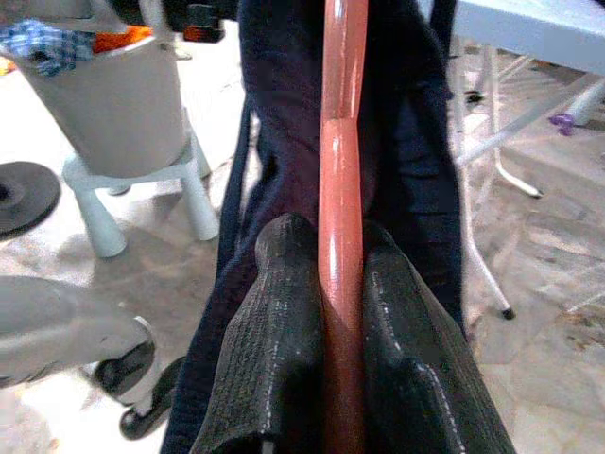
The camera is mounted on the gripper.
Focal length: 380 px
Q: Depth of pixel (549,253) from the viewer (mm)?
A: 1073
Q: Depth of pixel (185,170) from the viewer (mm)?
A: 877
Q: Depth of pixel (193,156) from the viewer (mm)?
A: 885
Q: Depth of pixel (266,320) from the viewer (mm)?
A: 60
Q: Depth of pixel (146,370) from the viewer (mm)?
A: 570
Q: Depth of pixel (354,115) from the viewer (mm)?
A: 89
